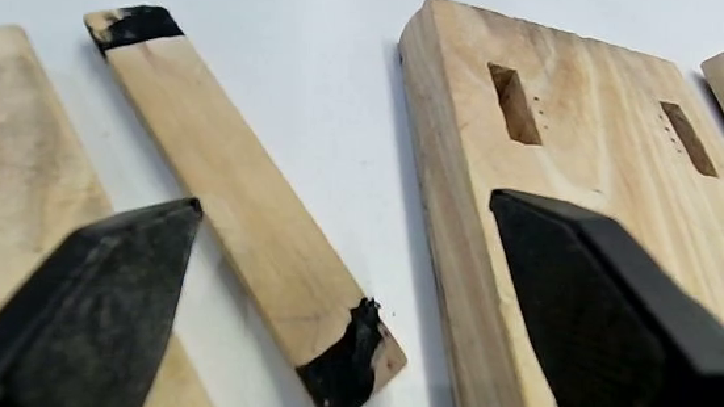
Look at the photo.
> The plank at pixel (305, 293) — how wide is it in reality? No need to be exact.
0.03 meters.
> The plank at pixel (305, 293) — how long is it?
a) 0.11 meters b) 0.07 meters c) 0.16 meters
c
